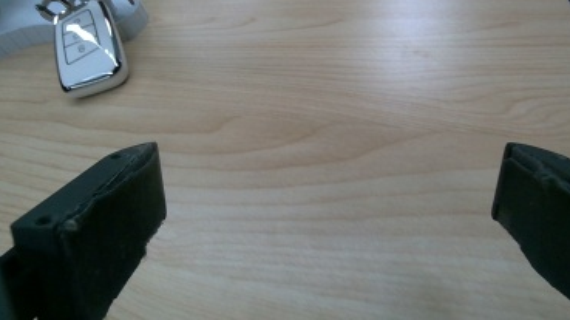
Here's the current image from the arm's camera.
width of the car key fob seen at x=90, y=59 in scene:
4 cm
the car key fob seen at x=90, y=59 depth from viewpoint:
21 cm
